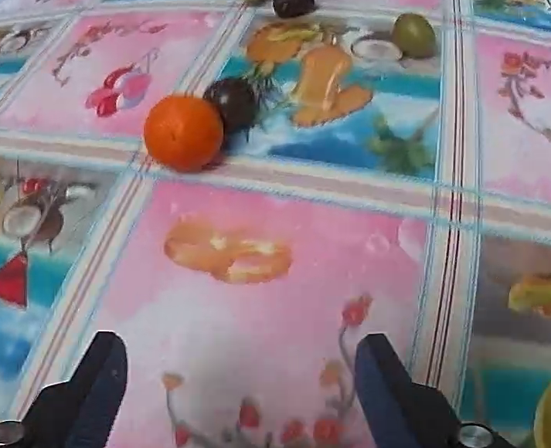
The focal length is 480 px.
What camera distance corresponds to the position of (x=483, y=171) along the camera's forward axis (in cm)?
20.1

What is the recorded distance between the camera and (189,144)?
20.0 cm

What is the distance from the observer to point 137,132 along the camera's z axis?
24.1 cm

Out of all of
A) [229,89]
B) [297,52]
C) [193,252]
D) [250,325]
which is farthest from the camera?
[297,52]

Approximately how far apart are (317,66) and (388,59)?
0.041 metres

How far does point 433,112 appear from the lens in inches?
8.90

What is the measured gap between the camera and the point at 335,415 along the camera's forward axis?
15.2 cm

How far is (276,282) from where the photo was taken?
184 millimetres

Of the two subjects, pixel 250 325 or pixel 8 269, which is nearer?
pixel 250 325

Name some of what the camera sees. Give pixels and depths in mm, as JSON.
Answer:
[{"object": "green fruit", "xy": [414, 35], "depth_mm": 241}, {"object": "dark fruit", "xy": [234, 102], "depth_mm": 219}, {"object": "fruit-print tablecloth", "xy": [261, 289], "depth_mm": 182}, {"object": "orange", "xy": [183, 132], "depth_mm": 198}]

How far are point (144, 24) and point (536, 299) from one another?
29.8 centimetres

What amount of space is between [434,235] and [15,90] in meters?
0.283

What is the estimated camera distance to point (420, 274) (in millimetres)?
178

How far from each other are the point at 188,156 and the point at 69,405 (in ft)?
0.454

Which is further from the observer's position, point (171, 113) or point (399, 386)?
point (171, 113)

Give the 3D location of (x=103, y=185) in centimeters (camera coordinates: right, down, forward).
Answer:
(-8.4, -1.9, 22.2)

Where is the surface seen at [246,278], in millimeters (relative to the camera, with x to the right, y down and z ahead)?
(-11, 21, 186)

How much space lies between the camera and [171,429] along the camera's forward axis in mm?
154
